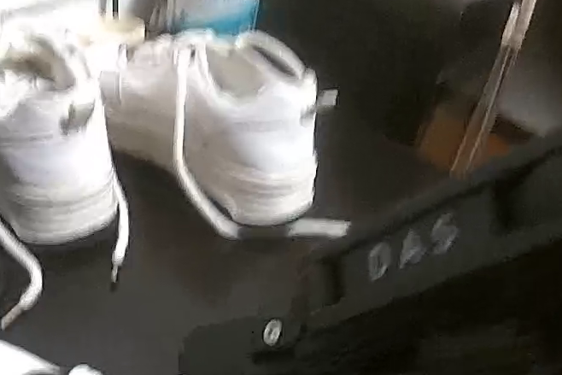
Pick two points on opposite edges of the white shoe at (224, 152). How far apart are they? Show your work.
Actual size ≈ 15.4 cm
Edges: (206, 34), (237, 237)
Apparent size = √((237 − 206)² + (237 − 34)²) = 205 px
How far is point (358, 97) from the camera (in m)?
0.665
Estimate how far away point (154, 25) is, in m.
0.702
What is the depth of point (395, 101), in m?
0.643
